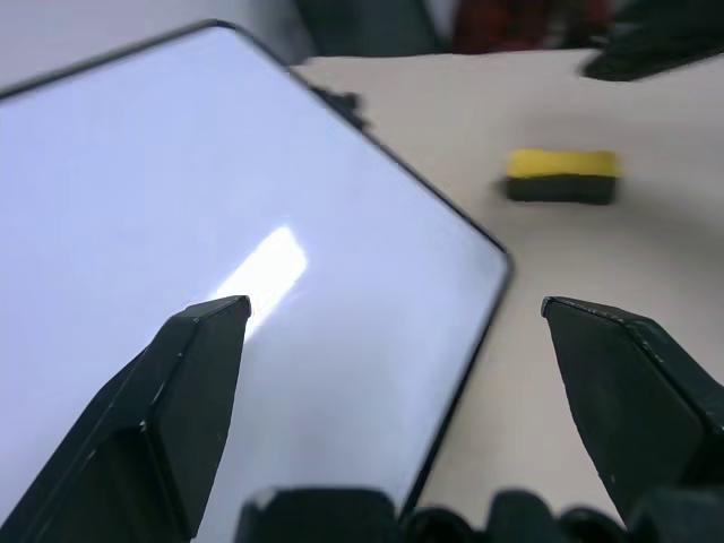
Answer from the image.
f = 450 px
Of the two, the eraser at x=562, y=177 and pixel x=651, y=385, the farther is the eraser at x=562, y=177.
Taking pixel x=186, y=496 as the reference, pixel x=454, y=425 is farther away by 13 cm.
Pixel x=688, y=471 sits 6 cm from the camera.
